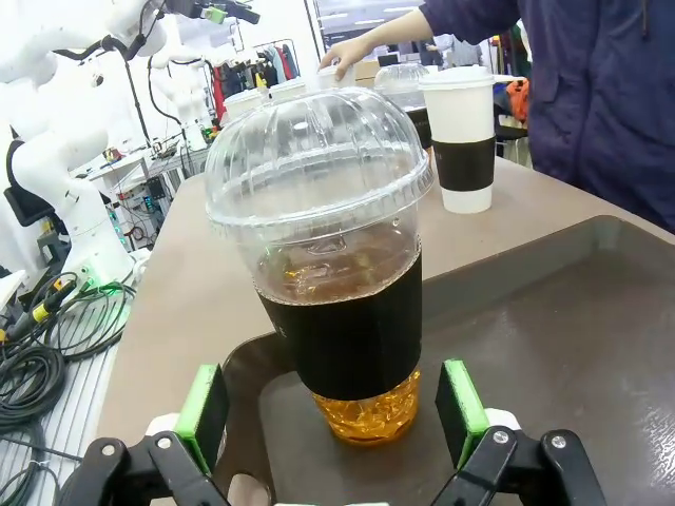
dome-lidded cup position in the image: (x=339, y=264)
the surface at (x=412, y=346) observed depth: 0.170 metres
